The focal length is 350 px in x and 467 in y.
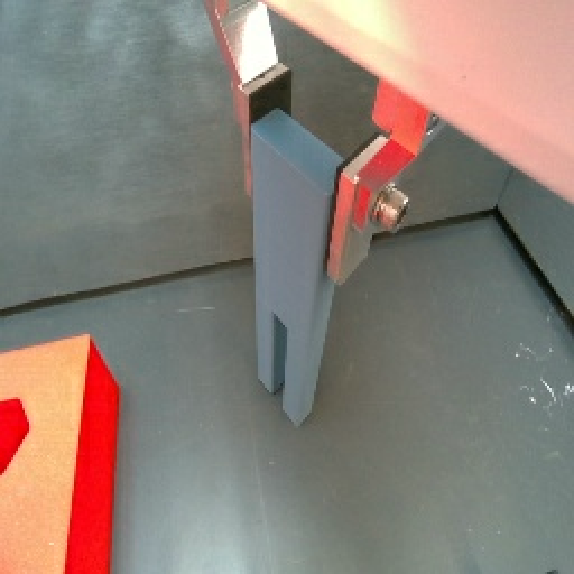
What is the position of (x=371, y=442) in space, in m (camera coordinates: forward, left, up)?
(0.227, -0.059, -0.075)

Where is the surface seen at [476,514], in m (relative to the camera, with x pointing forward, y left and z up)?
(0.205, -0.116, -0.100)

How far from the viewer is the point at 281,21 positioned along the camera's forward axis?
27.8 cm

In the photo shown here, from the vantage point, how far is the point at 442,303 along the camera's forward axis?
281 mm

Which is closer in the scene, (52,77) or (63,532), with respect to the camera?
(63,532)

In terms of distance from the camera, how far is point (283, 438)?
229 mm

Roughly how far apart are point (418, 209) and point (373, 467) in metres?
0.179

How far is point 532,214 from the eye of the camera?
299 mm

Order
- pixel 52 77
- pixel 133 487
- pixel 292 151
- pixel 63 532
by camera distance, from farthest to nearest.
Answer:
pixel 52 77 > pixel 133 487 > pixel 63 532 > pixel 292 151

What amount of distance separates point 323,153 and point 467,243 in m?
0.245

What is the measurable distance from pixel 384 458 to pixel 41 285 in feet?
0.897

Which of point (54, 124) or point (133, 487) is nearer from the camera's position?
point (133, 487)

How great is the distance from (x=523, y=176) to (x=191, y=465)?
32.9 cm

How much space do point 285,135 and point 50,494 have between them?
0.164 meters

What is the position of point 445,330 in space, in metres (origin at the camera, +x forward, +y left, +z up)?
(0.268, -0.127, -0.024)

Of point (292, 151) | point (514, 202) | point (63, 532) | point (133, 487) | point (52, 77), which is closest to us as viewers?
point (292, 151)

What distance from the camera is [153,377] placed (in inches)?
9.90

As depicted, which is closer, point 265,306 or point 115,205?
point 265,306

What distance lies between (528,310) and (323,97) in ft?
0.684

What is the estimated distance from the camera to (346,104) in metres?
0.293

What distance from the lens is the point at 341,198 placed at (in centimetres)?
11.0

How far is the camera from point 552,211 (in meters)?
0.286

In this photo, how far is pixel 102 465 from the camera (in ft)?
0.660
